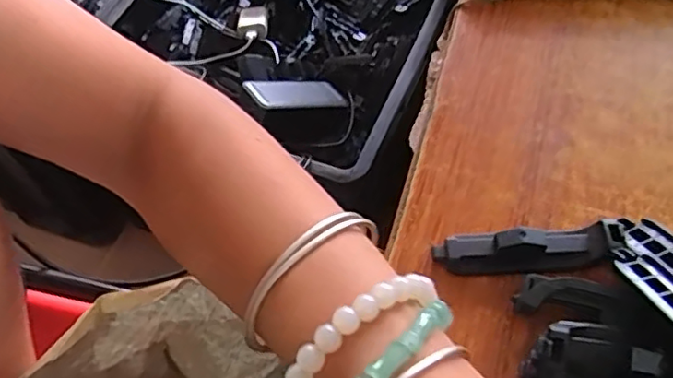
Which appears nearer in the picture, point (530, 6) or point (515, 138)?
point (515, 138)

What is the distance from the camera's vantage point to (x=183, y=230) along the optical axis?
217 millimetres

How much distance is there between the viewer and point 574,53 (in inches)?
12.77

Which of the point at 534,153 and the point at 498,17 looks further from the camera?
the point at 498,17

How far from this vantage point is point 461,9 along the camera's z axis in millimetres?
348

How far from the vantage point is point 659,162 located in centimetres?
28.6

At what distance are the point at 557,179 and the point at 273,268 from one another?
6.08 inches

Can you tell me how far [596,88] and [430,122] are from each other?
0.294ft

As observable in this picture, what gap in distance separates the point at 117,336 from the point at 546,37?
0.906 feet

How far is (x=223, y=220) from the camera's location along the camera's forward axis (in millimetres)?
207

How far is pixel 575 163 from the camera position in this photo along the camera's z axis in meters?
0.286

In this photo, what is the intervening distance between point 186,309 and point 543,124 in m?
0.199

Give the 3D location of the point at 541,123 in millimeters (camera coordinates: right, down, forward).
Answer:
(103, -33, 300)

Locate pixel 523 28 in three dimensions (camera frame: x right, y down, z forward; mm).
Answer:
(105, -90, 336)

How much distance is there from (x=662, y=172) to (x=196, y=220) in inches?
8.44

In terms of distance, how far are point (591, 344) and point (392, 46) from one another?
644 mm

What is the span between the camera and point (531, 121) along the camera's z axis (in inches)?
11.81

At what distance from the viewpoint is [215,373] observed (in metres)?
0.329

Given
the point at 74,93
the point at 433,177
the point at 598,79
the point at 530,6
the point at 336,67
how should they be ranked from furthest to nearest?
the point at 336,67 > the point at 530,6 > the point at 598,79 > the point at 433,177 > the point at 74,93

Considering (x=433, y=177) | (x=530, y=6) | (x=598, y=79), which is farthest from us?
(x=530, y=6)

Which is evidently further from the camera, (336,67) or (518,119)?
(336,67)

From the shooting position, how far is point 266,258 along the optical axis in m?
0.196

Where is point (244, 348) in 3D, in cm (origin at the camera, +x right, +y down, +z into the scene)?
(-5.0, 8.8, 32.8)
